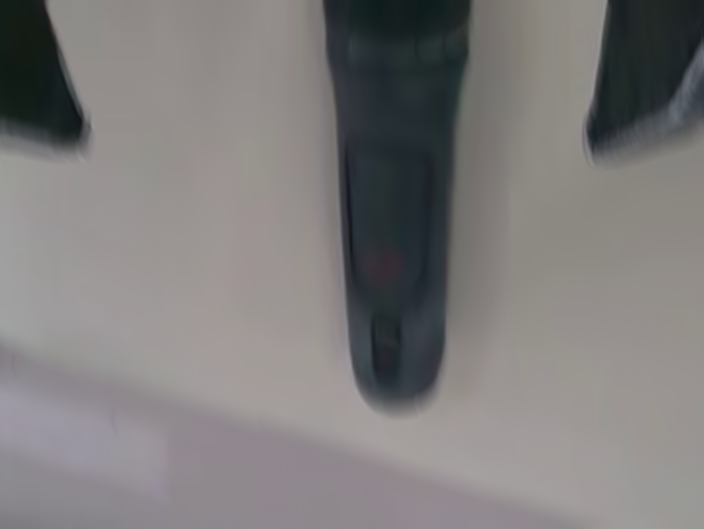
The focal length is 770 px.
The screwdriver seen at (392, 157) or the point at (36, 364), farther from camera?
point at (36, 364)
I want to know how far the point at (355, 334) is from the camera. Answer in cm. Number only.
25
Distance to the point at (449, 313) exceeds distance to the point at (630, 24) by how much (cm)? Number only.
19
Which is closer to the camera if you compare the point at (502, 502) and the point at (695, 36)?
point at (695, 36)
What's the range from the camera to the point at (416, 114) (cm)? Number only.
18
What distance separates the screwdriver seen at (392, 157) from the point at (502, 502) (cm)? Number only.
20
